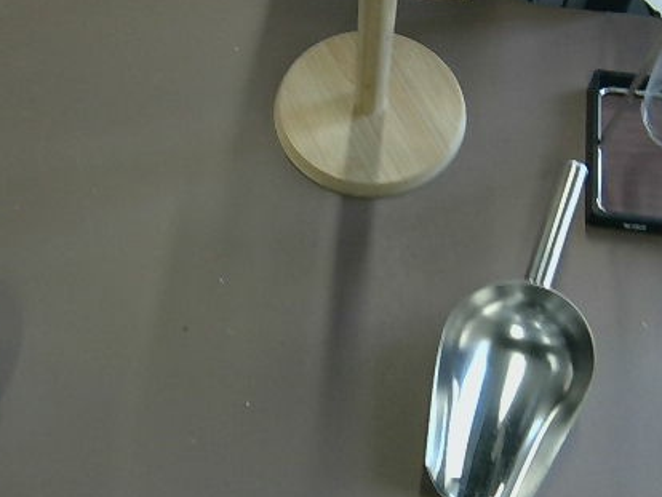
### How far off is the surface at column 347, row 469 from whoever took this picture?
475 mm

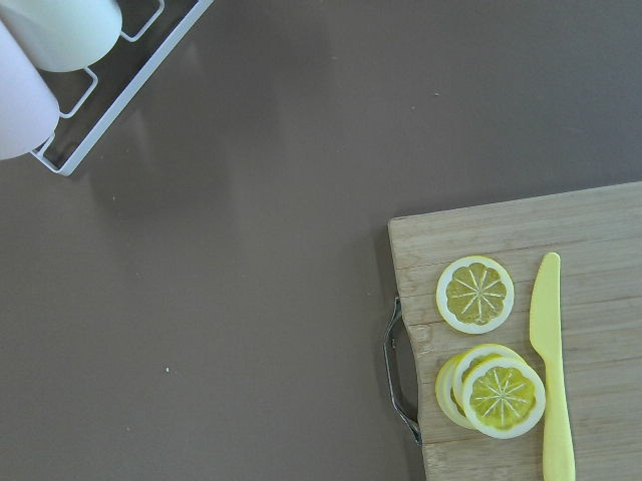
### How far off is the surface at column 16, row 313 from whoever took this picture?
395 mm

